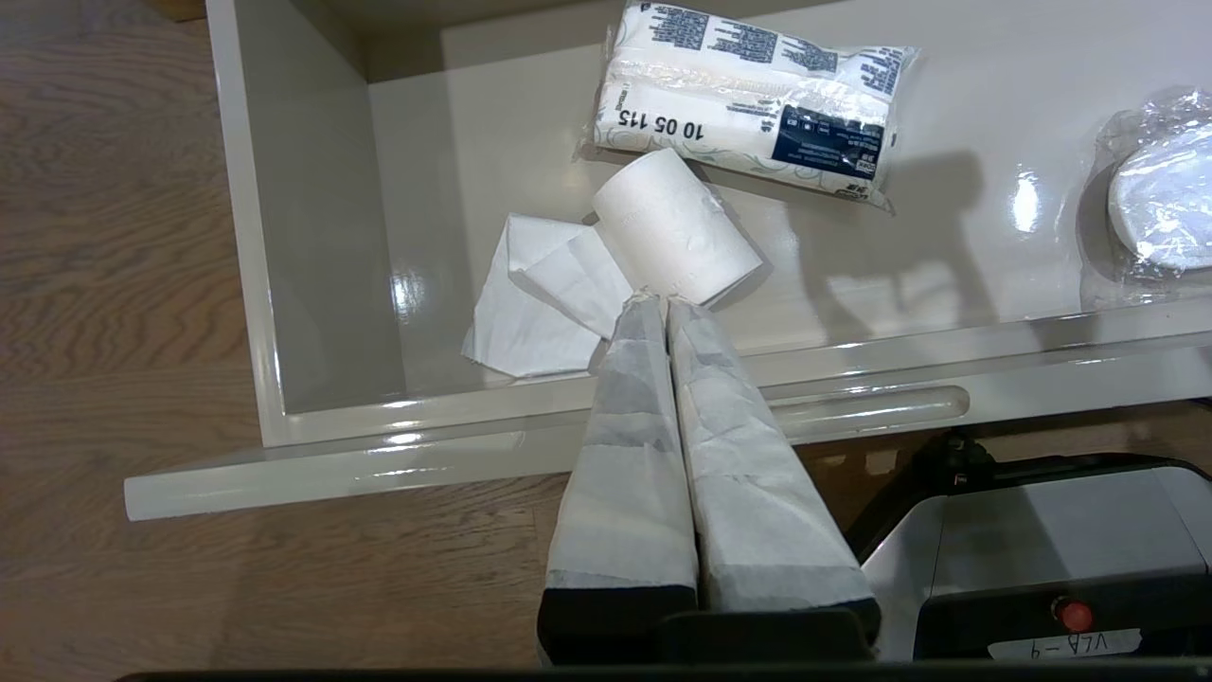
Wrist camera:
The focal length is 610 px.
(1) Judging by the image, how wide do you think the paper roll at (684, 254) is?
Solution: 4.0in.
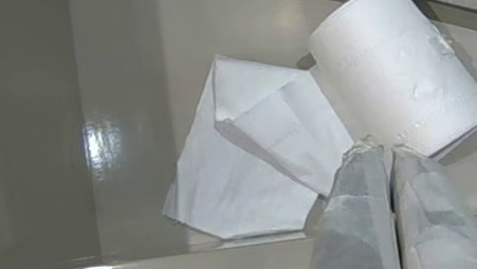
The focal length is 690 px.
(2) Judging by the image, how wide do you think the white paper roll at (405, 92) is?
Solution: 4.0in.
